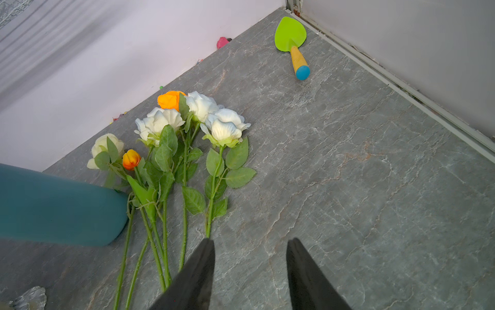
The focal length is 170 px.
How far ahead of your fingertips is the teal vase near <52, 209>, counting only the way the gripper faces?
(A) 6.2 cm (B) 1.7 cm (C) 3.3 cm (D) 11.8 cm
D
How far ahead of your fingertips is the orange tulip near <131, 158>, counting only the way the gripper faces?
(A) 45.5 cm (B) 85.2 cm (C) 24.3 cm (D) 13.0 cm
C
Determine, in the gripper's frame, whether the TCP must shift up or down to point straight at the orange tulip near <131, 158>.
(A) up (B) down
B
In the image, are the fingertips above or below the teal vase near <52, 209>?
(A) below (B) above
A
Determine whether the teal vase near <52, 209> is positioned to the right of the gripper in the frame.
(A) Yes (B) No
B
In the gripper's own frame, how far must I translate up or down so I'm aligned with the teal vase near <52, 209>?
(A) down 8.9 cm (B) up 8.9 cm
A
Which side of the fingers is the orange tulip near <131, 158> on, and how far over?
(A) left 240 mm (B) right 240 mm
A
